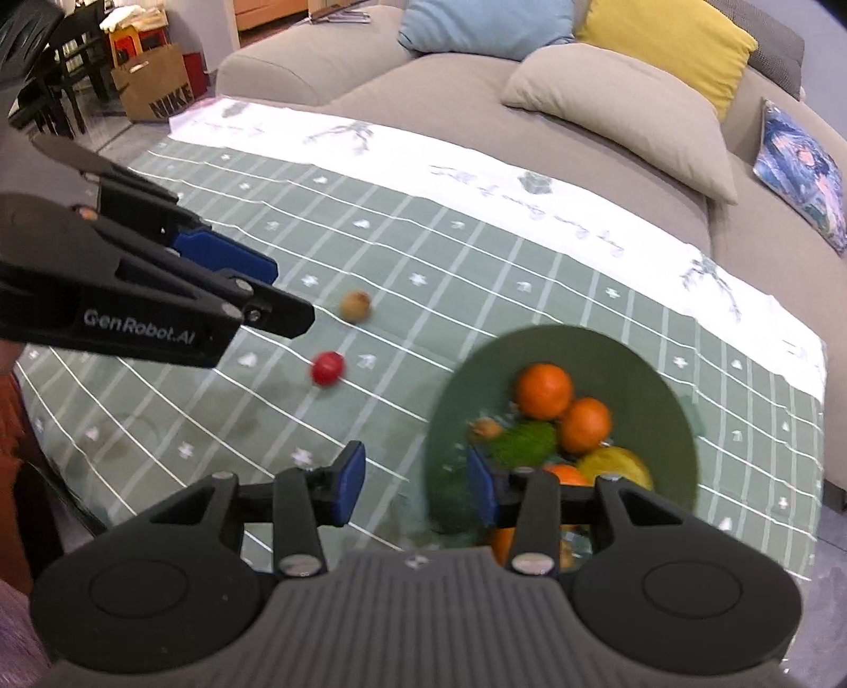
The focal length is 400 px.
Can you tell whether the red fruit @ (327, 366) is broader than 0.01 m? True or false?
true
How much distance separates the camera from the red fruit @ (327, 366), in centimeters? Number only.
30.7
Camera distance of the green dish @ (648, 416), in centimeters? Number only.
25.7
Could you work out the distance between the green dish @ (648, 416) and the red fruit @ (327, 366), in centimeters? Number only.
25.0
